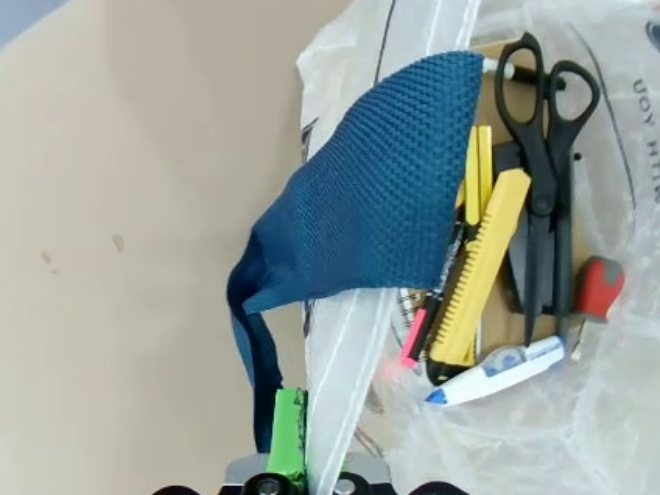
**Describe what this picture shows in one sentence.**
A gripper with green fingers is by a pale bag that holds scissors, yellow cutters and other tools, with a piece of dark blue woven fabric draped over its edge.

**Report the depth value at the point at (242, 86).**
Approx. 15.1 in

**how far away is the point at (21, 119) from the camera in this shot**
Approx. 14.9 in

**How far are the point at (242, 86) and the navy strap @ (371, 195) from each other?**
Approx. 12.1 in

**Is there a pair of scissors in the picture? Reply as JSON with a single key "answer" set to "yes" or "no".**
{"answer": "yes"}

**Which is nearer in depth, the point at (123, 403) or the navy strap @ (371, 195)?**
The navy strap @ (371, 195)

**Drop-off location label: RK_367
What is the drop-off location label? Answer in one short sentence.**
The drop-off location label is RK_367.

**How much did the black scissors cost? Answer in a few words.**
Can't tell from the photo.

